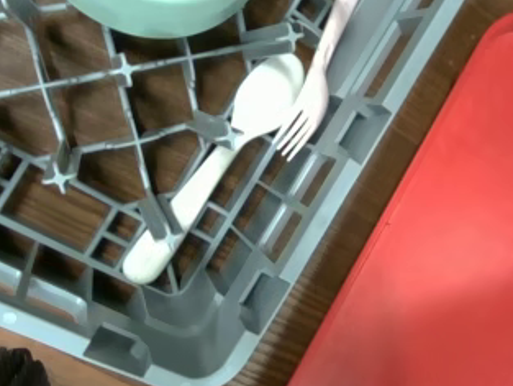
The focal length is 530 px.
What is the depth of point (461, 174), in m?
0.401
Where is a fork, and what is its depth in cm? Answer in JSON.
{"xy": [304, 119], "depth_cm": 28.3}
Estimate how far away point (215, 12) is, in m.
0.242
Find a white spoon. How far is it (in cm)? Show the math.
Position in the image: (266, 94)
Opposite edges: (140, 283), (292, 56)
Span in the image = √((292 − 140)² + (283 − 56)²) = 273 px
Actual span ≈ 15.8 cm
Distance from the camera = focal length × actual span ÷ span in the image = 530 × 15.8 ÷ 273 = 30.7 cm
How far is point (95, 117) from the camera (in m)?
0.302
